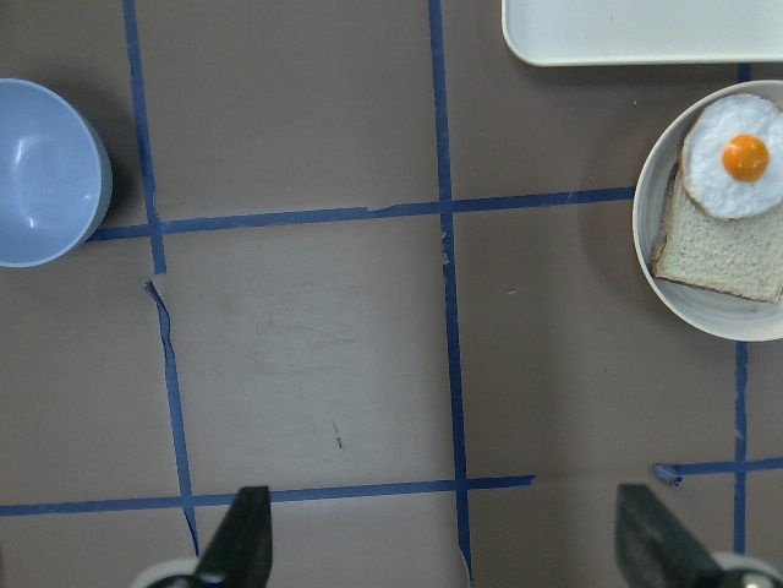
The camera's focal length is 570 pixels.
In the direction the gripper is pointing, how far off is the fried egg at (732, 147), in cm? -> 28.1 centimetres
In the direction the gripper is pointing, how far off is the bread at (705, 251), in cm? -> 29.0 centimetres
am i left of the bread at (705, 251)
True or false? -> true
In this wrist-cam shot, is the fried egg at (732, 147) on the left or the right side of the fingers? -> right
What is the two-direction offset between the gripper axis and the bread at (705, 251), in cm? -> 22.6 centimetres right and 6.0 centimetres up
